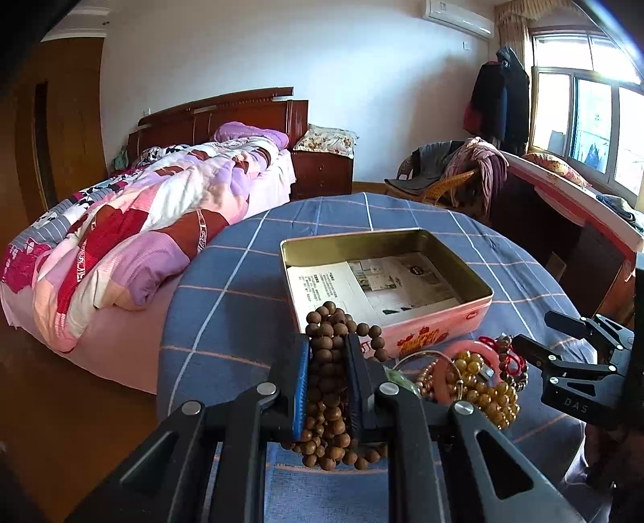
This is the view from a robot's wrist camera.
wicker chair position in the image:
447,181
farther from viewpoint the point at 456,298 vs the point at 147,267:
The point at 147,267
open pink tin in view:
True
